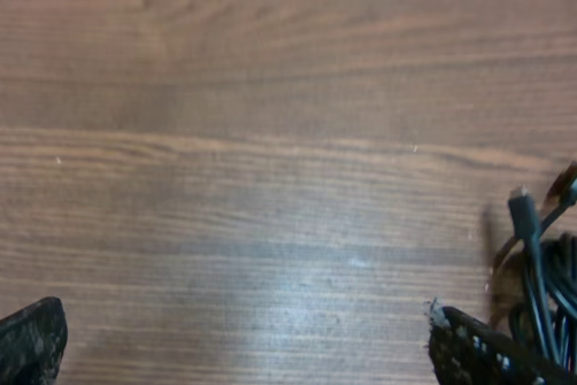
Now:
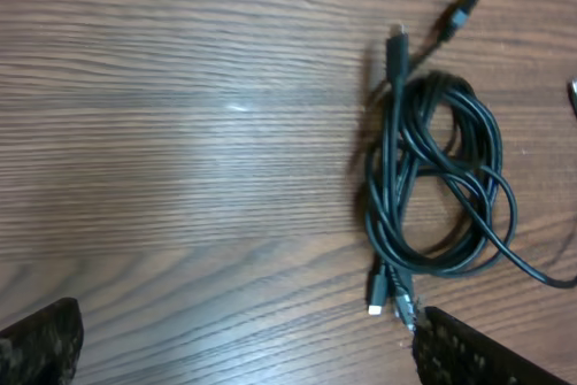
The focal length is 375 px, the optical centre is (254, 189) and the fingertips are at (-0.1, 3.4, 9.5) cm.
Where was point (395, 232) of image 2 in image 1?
out of view
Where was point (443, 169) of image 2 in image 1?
out of view
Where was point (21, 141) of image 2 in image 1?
[154, 283]
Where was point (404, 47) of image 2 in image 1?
[531, 208]
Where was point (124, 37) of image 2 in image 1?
[258, 196]
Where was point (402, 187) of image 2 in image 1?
[567, 362]
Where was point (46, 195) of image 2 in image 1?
[167, 340]
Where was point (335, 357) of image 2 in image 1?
out of view
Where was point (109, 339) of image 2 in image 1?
out of view
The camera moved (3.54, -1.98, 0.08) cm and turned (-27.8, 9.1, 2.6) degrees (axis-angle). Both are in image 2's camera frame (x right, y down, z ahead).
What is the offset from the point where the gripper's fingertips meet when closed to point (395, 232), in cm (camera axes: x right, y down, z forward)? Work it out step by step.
In image 1: out of view, so can't triangulate
Depth by eye ~ 22.2 cm
Right of the camera = (x - centre x) * depth / focal length = (395 - 254) * 22.2 / 375 = 8.3 cm
Down from the camera = (y - centre y) * depth / focal length = (232 - 189) * 22.2 / 375 = 2.5 cm
From the fingertips = (right, down, depth) - fingertips = (8.3, 2.5, 22.2) - (-0.1, 3.4, 9.5) = (8.4, -0.9, 12.7) cm
Between the fingers? no
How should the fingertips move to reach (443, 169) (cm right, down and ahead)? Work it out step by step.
In image 1: out of view, so can't triangulate
Depth by eye ~ 21.5 cm
Right of the camera = (x - centre x) * depth / focal length = (443 - 254) * 21.5 / 375 = 10.8 cm
Down from the camera = (y - centre y) * depth / focal length = (169 - 189) * 21.5 / 375 = -1.1 cm
From the fingertips = (right, down, depth) - fingertips = (10.8, -1.1, 21.5) - (-0.1, 3.4, 9.5) = (10.9, -4.5, 12.0) cm
Between the fingers? no
